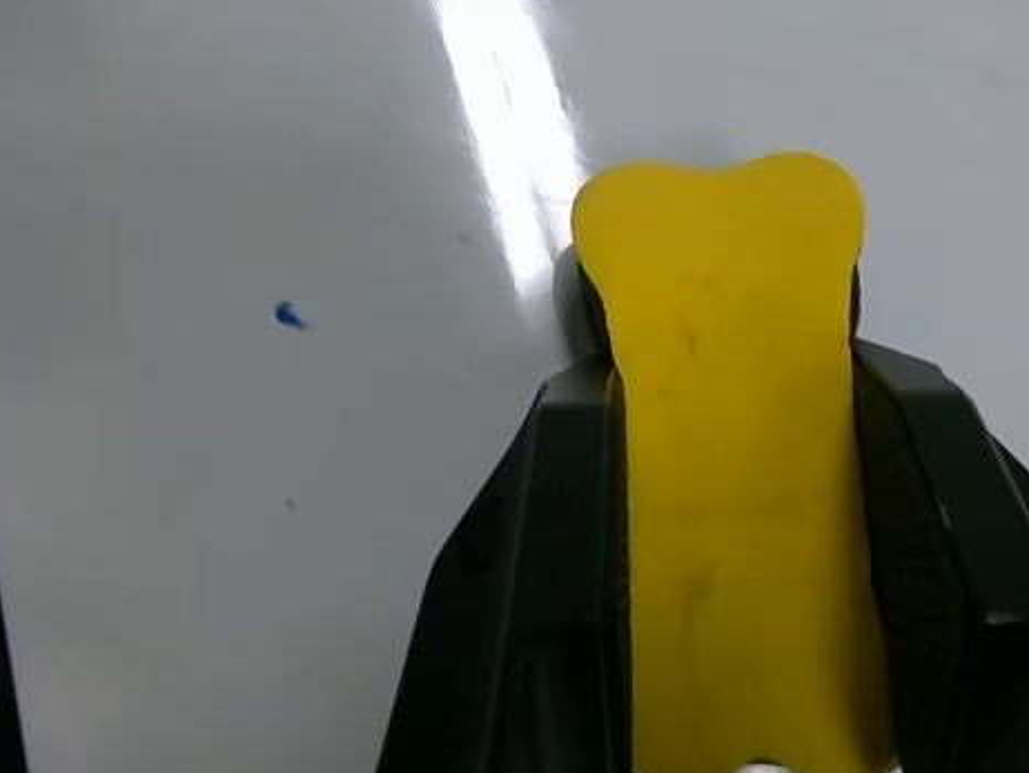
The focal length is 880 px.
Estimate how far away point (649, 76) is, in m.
0.126
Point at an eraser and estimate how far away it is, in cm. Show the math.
Pixel: (727, 437)
Endpoints: (716, 169), (749, 763)
Size in pixels = √((749 − 716)² + (763 − 169)²) = 595 px
Physical size ≈ 6.1 cm
Depth = focal length × physical size ÷ size in pixels = 880 × 6.1 ÷ 595 = 9.0 cm
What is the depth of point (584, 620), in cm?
6.1
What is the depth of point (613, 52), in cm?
12.6
